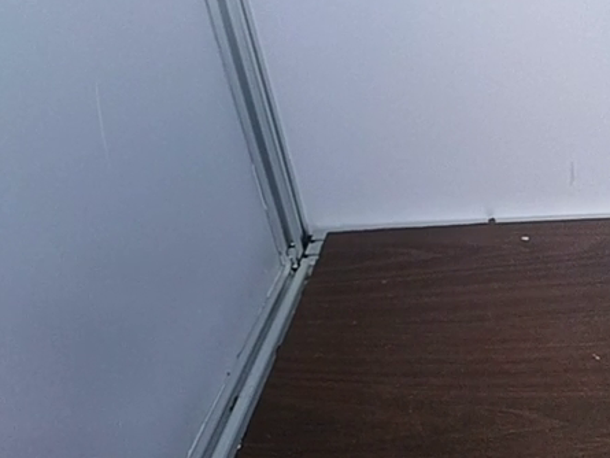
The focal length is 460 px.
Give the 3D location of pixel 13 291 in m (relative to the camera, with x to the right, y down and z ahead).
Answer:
(-0.143, 0.029, 0.193)

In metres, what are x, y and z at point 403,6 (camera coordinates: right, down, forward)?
(0.093, -0.212, 0.398)

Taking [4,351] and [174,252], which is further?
[174,252]

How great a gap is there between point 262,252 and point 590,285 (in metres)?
0.317

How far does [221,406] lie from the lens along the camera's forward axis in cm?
34.6

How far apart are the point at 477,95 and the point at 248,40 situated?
9.14 inches

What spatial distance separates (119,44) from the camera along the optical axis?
0.931 ft

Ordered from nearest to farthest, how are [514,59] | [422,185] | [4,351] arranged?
[4,351] → [514,59] → [422,185]

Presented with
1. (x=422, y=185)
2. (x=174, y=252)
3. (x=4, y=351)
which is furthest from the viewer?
(x=422, y=185)

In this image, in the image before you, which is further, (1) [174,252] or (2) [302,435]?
(1) [174,252]

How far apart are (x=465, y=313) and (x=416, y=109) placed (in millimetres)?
213

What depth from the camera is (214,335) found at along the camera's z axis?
14.58 inches

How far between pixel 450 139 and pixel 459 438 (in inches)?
11.85

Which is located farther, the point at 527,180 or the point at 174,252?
the point at 527,180

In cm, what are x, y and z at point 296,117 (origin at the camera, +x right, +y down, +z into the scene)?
(-0.9, -11.9, 48.1)

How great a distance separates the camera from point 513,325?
31.1 cm

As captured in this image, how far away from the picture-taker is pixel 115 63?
28.0 centimetres

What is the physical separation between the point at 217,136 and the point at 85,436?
0.278 m

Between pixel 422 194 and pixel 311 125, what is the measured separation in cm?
13.9

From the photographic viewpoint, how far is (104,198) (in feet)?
0.870

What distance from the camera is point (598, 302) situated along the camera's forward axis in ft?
1.003

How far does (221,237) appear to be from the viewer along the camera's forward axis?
1.320 ft

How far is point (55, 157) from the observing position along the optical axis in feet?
0.748
